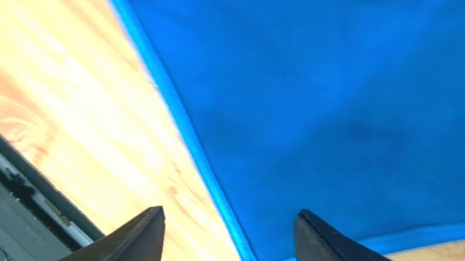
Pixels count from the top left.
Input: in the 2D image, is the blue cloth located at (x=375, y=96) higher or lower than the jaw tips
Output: Higher.
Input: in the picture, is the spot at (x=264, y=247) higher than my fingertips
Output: No.
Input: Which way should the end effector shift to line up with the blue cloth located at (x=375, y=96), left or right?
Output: Right.
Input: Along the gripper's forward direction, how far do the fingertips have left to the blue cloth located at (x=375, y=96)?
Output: 4.5 cm.
